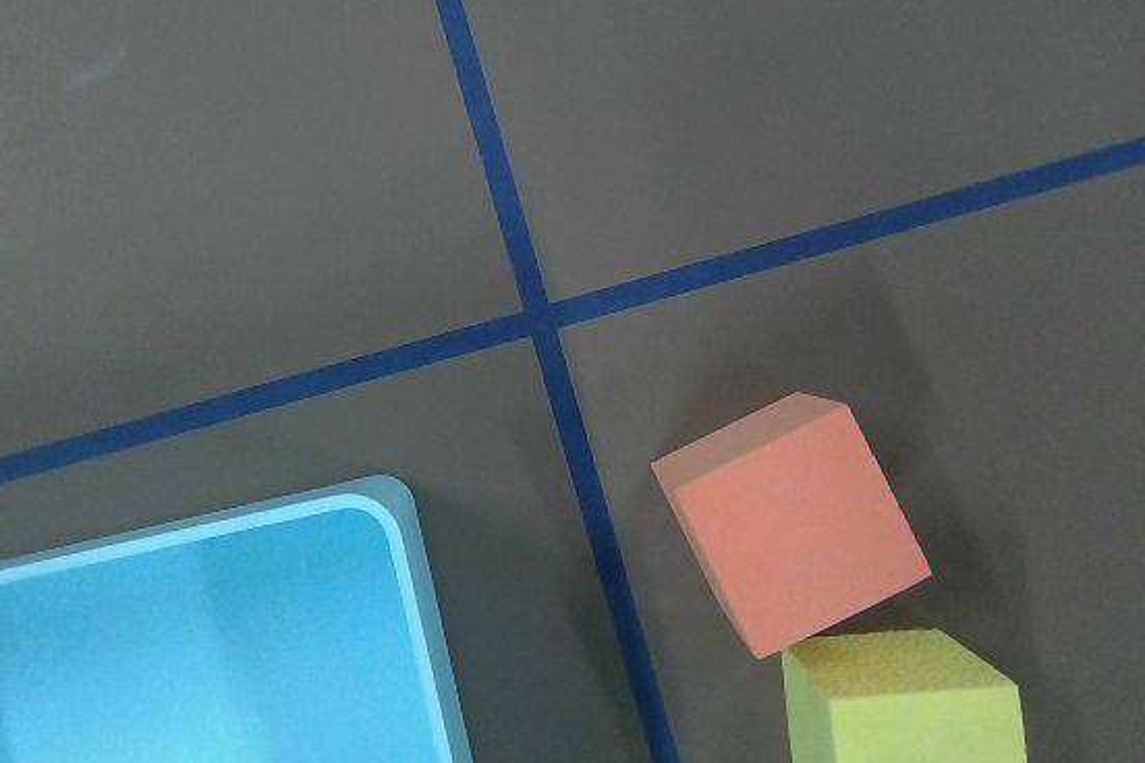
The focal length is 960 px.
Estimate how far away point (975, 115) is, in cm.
36.9
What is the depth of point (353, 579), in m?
0.37
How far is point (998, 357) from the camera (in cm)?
36.7
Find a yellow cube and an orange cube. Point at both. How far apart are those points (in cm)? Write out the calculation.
Yellow cube: at (901, 708), depth ≈ 30.9 cm
Orange cube: at (787, 519), depth ≈ 31.0 cm
Gap across the image ≈ 7.1 cm
Depth gap = 31.0 - 30.9 = 0.1 cm
Total distance = √(gap across the image² + depth gap²) = √(7.1² + 0.1²) = 7.1 cm
